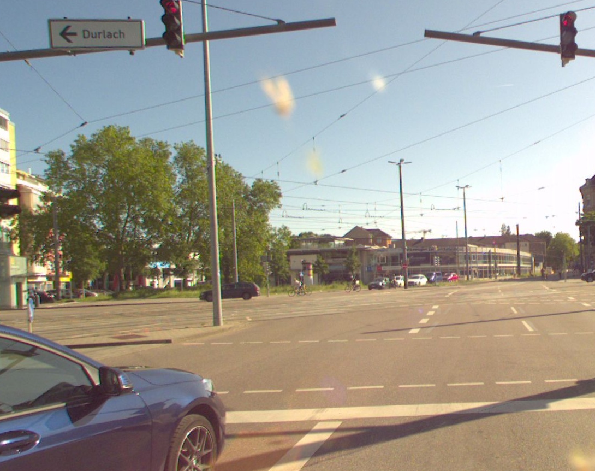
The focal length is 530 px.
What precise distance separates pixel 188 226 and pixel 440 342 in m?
64.9

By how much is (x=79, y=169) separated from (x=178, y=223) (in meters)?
11.2

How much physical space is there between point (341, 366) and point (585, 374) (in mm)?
4079

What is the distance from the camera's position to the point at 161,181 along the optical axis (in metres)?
68.2

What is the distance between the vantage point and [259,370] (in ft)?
30.9

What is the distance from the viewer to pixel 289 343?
12977 millimetres

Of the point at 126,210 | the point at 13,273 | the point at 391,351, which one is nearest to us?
the point at 391,351

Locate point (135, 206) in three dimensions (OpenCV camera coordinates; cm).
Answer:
(-1674, -292, 6763)

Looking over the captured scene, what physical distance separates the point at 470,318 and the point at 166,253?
58056 mm

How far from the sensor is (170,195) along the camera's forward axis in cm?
6969

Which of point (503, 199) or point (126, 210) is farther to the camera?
point (126, 210)

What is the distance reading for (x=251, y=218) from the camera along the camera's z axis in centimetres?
8108

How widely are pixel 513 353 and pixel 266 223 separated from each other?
70.3m

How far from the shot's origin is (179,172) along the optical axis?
8031cm

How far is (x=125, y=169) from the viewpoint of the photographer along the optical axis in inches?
2590

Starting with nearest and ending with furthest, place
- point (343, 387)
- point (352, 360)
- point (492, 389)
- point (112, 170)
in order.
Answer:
point (492, 389) < point (343, 387) < point (352, 360) < point (112, 170)

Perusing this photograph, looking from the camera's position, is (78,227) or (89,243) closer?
(78,227)

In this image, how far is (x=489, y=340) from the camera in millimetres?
11601

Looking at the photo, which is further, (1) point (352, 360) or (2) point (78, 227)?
(2) point (78, 227)

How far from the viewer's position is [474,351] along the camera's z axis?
9986 millimetres

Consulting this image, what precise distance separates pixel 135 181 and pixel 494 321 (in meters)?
53.2

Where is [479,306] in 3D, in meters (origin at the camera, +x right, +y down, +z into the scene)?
(7.95, 3.06, 22.12)

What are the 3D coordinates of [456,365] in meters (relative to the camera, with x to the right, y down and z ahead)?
(2.62, 2.14, 8.40)
